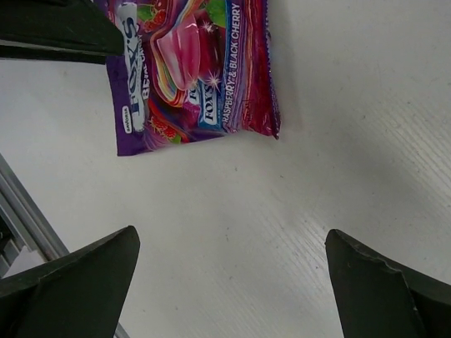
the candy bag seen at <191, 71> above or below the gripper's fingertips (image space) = Above.
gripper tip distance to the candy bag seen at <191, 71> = 135 mm.
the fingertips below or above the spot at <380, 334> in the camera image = Above.
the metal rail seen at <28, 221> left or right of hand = Left.
